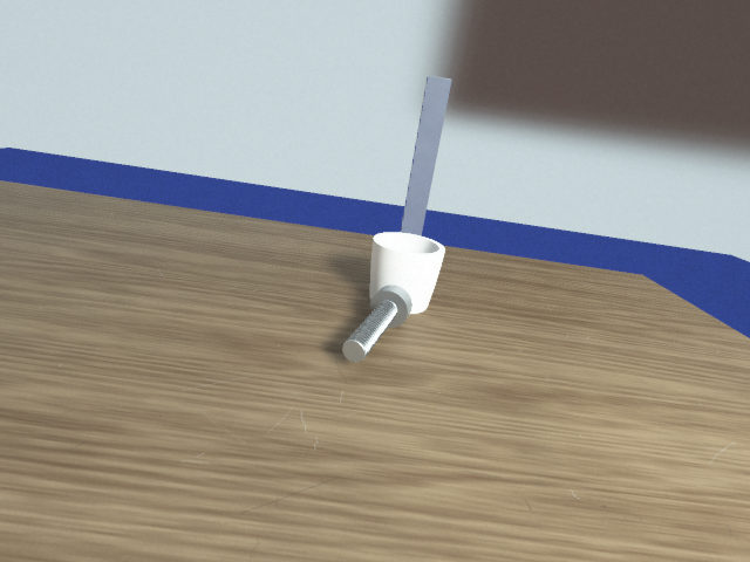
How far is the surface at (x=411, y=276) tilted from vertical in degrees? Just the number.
4
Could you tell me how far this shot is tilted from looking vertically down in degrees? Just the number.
68
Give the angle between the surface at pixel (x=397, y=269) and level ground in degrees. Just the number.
87
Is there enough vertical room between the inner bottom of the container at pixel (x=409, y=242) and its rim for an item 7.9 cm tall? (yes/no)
no
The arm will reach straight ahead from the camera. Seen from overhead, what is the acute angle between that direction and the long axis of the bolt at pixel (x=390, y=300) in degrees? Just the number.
17
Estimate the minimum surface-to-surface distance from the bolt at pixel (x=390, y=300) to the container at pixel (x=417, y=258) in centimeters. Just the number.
0.7
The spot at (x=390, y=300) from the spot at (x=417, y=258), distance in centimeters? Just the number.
3.0
